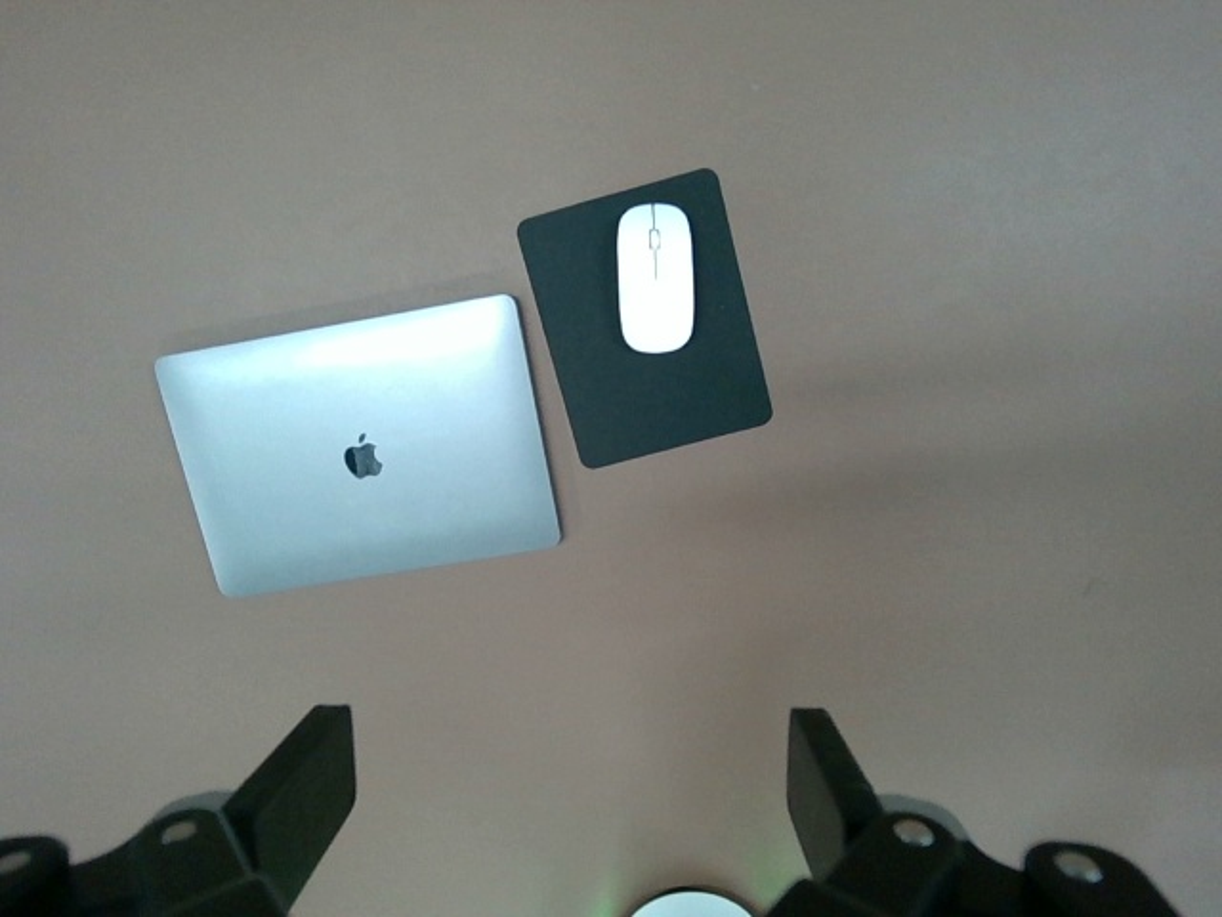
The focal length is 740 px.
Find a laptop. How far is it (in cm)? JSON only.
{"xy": [371, 447], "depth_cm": 61.7}
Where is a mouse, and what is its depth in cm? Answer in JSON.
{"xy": [655, 230], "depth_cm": 56.2}
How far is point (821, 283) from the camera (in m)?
0.597
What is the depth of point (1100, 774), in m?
0.682
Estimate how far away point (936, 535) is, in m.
0.638
